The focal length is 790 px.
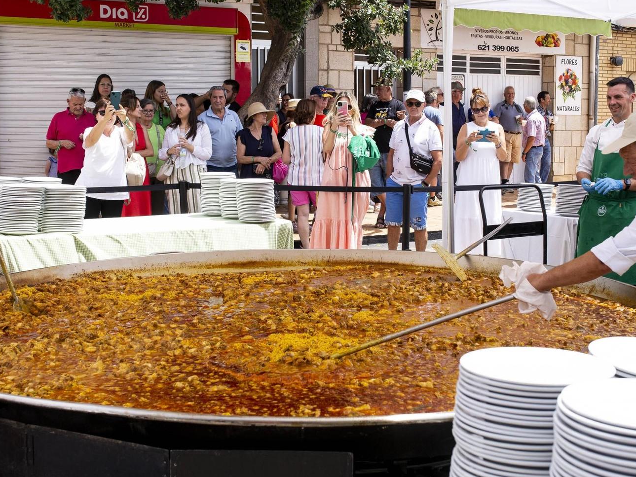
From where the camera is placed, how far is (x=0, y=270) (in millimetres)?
4970

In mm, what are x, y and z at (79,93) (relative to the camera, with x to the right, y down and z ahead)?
(-2829, -1724, 9395)

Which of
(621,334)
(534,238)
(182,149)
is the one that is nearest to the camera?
(621,334)

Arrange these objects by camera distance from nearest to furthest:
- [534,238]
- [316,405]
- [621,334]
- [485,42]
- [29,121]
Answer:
[316,405] < [621,334] < [534,238] < [29,121] < [485,42]

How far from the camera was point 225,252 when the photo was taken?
4522mm

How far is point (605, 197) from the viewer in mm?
5169

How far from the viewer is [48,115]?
11752mm

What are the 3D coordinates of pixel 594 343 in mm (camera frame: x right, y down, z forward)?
(694, 263, 1999)

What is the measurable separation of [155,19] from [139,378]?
10183 millimetres

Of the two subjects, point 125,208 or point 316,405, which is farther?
point 125,208

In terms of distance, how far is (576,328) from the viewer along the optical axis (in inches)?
129

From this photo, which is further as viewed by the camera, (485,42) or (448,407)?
(485,42)

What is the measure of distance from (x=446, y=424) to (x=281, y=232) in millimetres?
3938

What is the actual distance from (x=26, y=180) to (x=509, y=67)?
1297 centimetres

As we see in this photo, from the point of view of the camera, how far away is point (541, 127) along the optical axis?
13798 millimetres

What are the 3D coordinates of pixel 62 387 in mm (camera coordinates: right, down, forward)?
(-816, 477, 2566)

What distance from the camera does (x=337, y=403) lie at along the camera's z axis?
2.45 metres

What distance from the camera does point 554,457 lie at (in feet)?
4.54

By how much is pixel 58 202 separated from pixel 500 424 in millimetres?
4176

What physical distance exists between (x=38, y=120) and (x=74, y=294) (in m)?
8.66

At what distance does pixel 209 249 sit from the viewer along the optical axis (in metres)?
5.64

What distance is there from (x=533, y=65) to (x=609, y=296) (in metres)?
13.9
